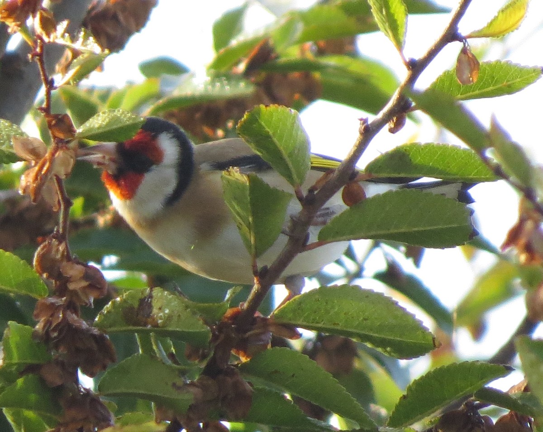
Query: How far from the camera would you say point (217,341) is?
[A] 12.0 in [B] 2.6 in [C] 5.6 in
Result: [A] 12.0 in
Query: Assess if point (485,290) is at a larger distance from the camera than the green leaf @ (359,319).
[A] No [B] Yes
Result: [B] Yes
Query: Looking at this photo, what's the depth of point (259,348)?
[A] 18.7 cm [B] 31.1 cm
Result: [B] 31.1 cm
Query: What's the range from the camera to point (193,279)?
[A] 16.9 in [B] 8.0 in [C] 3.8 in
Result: [A] 16.9 in
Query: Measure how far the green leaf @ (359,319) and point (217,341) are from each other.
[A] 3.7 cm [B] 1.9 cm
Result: [A] 3.7 cm
